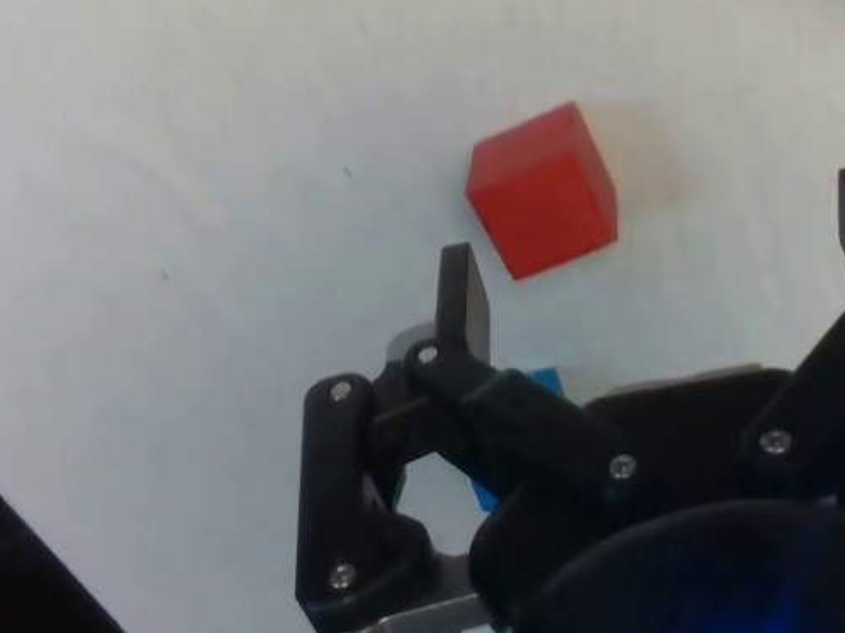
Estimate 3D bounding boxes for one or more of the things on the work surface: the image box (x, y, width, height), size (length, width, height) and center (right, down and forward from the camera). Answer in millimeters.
- red cube: [467, 104, 151, 176], [52, 49, 50], [54, -57, 446] mm

